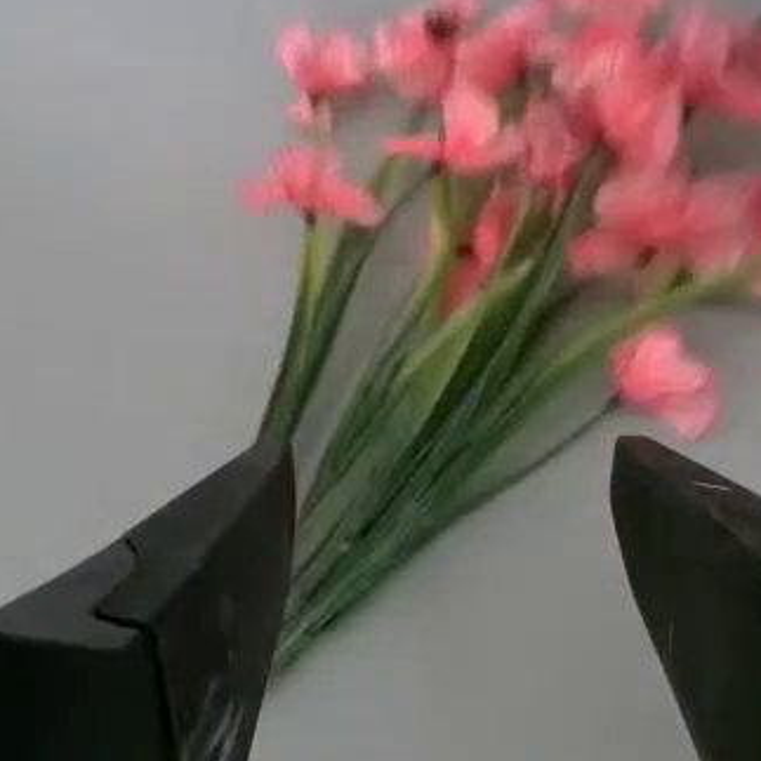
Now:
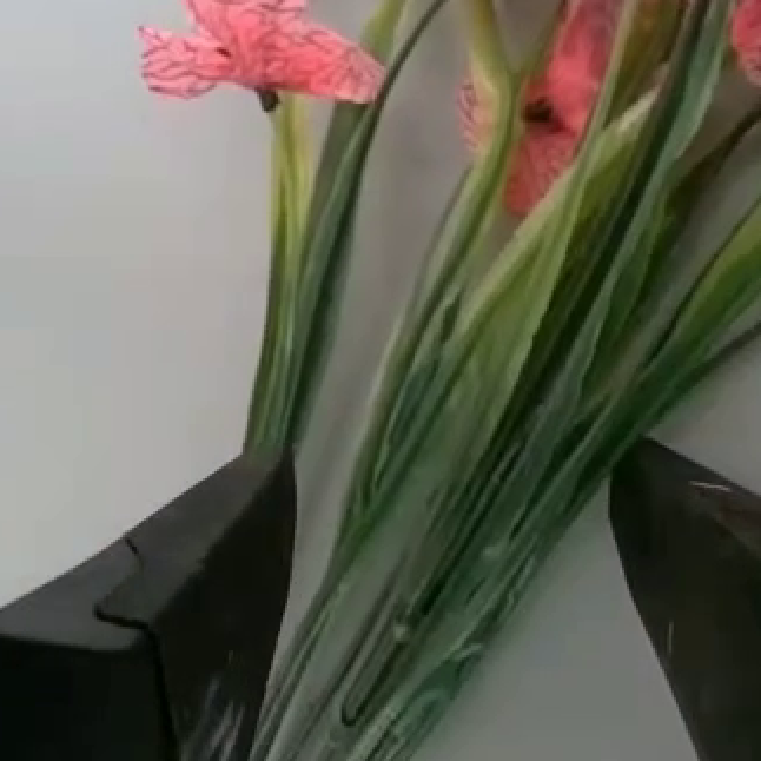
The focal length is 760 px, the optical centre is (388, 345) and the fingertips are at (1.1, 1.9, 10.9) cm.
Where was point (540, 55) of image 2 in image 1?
[471, 219]
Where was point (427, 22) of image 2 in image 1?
[411, 194]
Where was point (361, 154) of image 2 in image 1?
[361, 260]
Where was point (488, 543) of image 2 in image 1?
[406, 501]
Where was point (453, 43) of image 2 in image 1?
[423, 206]
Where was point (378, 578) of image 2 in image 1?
[335, 512]
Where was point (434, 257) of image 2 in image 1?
[392, 329]
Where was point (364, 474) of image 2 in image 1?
[335, 447]
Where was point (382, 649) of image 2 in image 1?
[332, 554]
